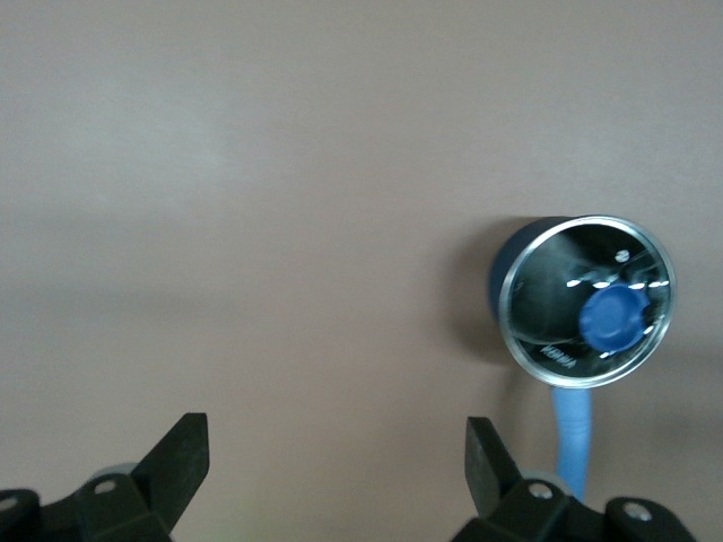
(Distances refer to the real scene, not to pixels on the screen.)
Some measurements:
Q: distance between point <592, 364> and point <77, 332>? No need to be exact. -> roughly 58 cm
From the camera, how far is point <77, 332>? No need to be exact. -> roughly 52 cm
Tell me the distance between point <128, 403> and point <664, 444>. No need to be exact. -> roughly 67 cm
Which object lies further away from the lens, point <128, 403> or point <592, 364>? -> point <128, 403>
How far do you reckon point <480, 120> is from point <280, 166>? No need to be exact. -> roughly 23 cm
Depth estimate for point <480, 120>, please. No need to be exact. -> roughly 48 cm
